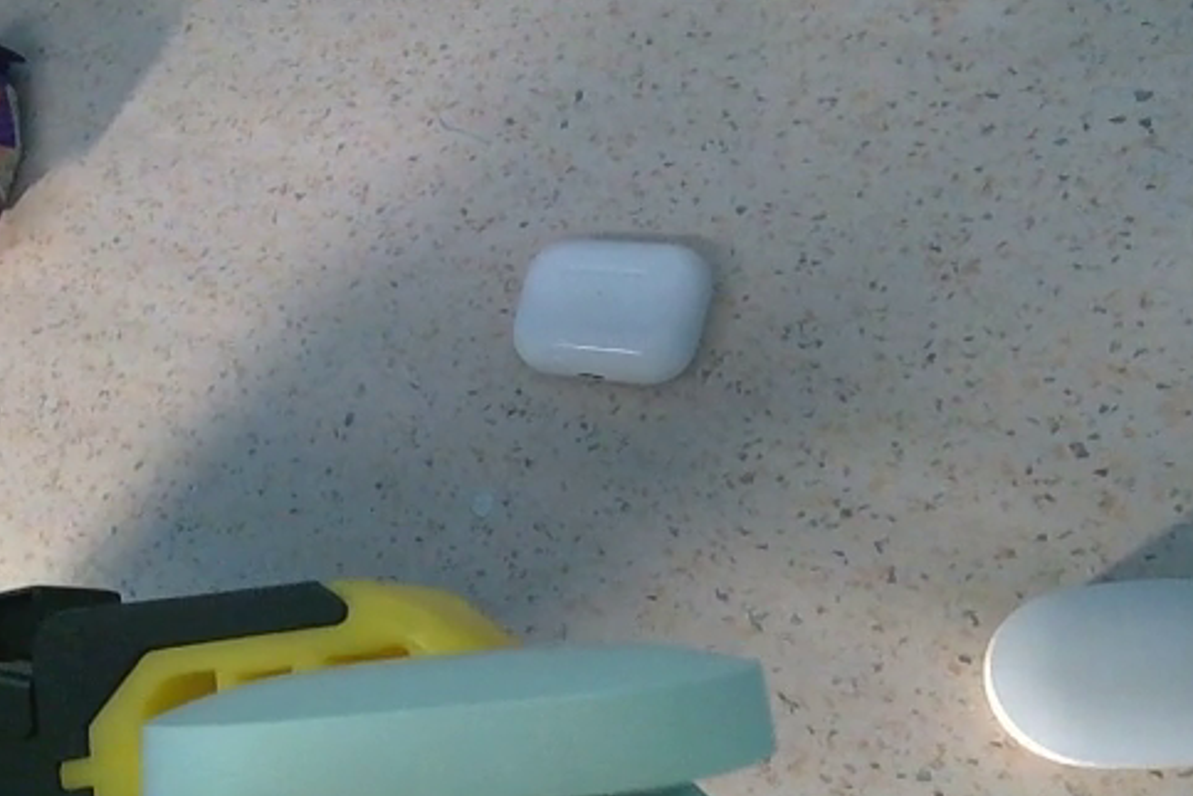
foreground pick, the white pebble-shaped case at (1122, 668) vs the lid = lid
required jaw opening for the white rectangular case at (613, 310) (cm) = 5.9
